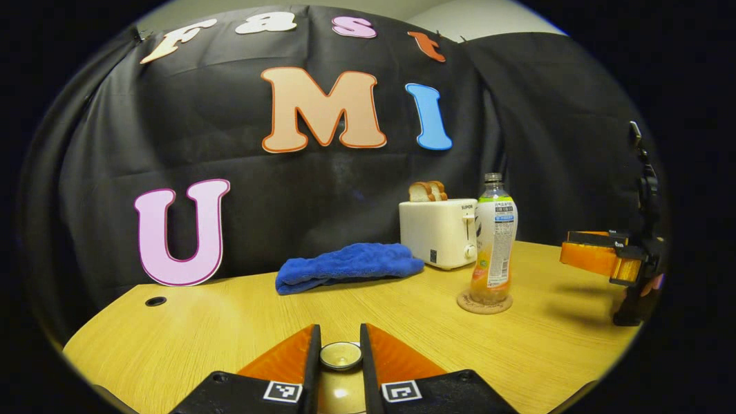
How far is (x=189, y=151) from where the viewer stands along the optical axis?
425mm

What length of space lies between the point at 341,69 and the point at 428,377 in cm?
83.0

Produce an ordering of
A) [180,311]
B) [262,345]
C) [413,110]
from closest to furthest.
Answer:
[262,345] < [180,311] < [413,110]

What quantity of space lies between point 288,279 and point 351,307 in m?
0.140

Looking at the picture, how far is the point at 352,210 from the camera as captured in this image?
24.80 inches

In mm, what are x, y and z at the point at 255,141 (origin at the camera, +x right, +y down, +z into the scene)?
(-290, -206, 509)

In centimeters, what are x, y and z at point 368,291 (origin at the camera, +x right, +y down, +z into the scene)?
(0.4, 16.9, 36.7)

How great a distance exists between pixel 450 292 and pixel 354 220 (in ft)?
1.231

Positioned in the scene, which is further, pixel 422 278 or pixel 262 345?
pixel 422 278

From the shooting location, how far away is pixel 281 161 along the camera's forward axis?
0.542 metres

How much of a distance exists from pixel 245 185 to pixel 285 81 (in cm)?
37.0

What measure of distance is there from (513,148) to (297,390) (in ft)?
3.185

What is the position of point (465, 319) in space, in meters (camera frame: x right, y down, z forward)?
(0.131, 0.158, 0.230)

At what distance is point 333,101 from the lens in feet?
1.929

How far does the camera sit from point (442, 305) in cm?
28.0

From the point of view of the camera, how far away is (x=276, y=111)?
0.517 meters

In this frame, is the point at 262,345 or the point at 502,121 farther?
the point at 502,121

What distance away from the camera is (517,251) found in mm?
524

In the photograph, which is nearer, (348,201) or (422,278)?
(422,278)

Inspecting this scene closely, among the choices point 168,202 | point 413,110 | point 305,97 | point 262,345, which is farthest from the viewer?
point 413,110

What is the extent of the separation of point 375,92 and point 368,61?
175mm

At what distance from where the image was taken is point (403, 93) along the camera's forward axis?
720mm

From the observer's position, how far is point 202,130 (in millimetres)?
440
